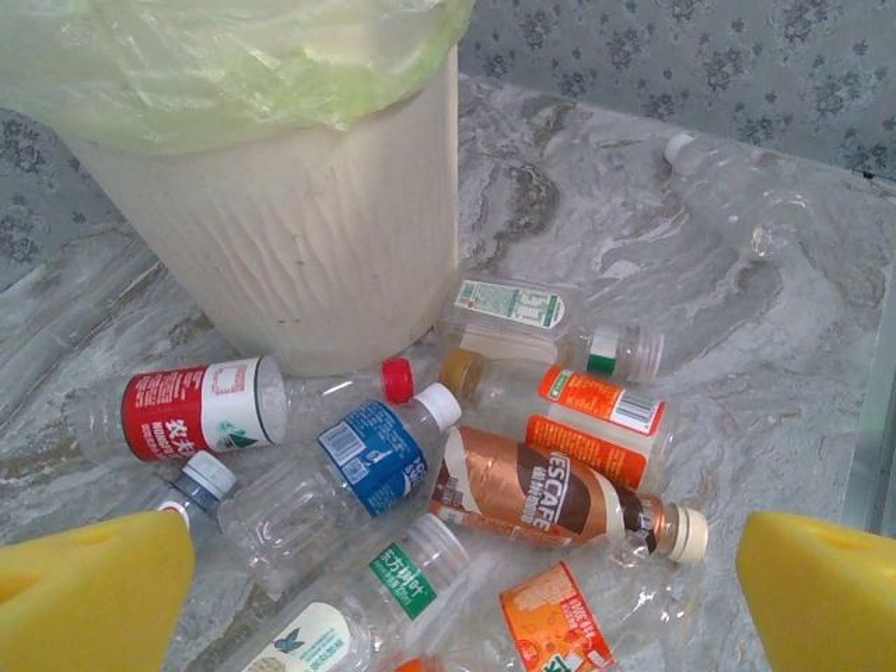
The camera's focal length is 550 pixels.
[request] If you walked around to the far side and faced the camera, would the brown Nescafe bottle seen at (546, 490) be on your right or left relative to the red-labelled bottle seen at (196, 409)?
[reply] left
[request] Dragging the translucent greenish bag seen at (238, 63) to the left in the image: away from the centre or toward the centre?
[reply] away from the centre
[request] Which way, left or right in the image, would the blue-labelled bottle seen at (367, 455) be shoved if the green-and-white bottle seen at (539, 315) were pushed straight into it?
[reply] left
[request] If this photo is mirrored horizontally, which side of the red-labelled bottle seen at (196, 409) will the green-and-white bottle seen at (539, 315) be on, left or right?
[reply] left
